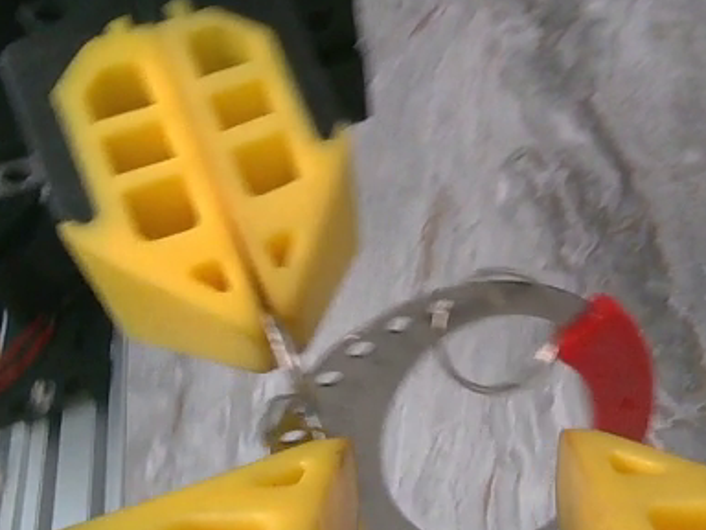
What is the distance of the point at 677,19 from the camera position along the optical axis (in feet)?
1.572

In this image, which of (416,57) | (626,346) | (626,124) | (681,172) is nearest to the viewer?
(626,346)

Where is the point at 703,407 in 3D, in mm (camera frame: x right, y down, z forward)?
(162, 67, 321)

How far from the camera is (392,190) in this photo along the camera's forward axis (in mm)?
474

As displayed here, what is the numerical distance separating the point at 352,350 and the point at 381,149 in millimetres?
384

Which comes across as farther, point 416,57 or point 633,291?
point 416,57

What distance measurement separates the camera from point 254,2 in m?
0.138

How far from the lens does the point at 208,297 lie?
4.76 inches

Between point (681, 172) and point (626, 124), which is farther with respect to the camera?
point (626, 124)

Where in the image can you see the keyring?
(409, 321)

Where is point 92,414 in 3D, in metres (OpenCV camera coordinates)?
(-0.149, 0.086, 0.449)

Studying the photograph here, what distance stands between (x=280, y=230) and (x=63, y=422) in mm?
376

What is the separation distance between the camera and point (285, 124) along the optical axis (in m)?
0.130

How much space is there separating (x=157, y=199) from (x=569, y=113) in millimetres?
388

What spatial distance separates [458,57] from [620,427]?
429 millimetres

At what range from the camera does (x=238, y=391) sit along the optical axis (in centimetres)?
42.1

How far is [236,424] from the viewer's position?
0.408 meters

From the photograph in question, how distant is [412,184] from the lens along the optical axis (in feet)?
1.543
